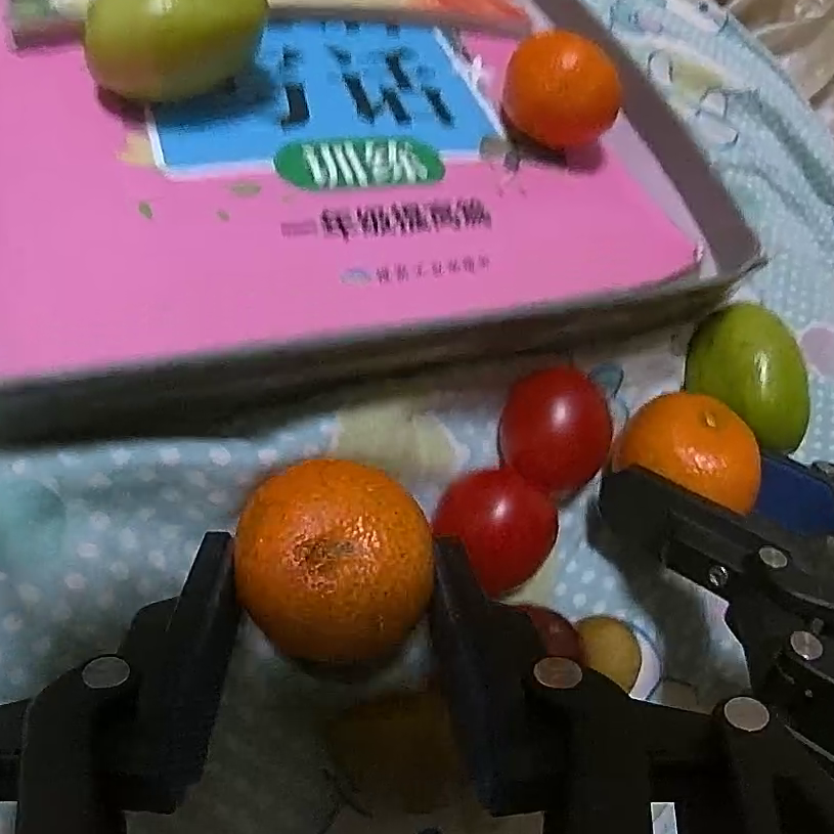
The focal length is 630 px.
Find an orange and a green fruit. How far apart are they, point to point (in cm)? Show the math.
Orange: pixel (332, 560), depth ≈ 10.3 cm
Green fruit: pixel (173, 29), depth ≈ 13.7 cm
Offset across the image ≈ 12.7 cm
Depth offset = 13.7 − 10.3 = 3.4 cm
Distance = √(offset across the image² + depth offset²) = √(12.7² + 3.4²) = 13.1 cm
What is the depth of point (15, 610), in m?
0.094
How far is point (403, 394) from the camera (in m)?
0.138
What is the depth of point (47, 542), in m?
0.103
